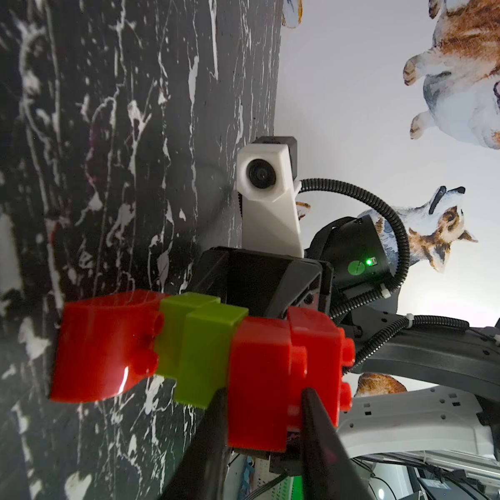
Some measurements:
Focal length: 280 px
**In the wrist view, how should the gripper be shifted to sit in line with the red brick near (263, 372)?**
0 mm to the left; 14 mm up

